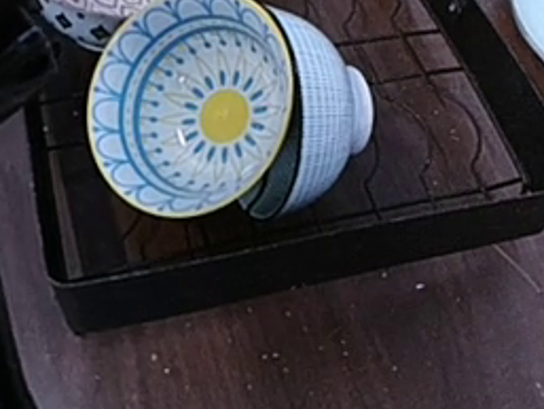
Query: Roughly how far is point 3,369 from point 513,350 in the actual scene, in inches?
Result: ~13.7 in.
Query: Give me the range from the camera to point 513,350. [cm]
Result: ~39.1 cm.
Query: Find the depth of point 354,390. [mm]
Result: ~370 mm.
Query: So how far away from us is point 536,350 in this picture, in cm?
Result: ~39.2 cm.
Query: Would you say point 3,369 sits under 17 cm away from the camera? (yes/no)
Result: Yes.
